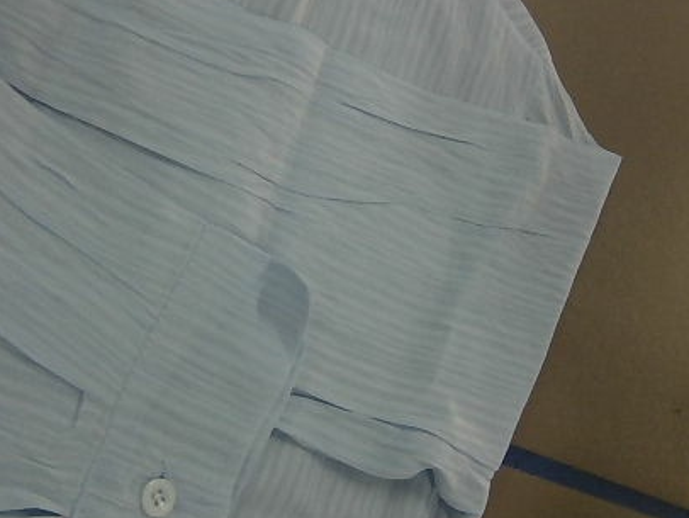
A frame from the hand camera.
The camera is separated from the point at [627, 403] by 0.408 meters.
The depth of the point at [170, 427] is 0.267 meters.
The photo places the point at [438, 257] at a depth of 0.339 meters.
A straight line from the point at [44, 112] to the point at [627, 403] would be 0.311 meters long.
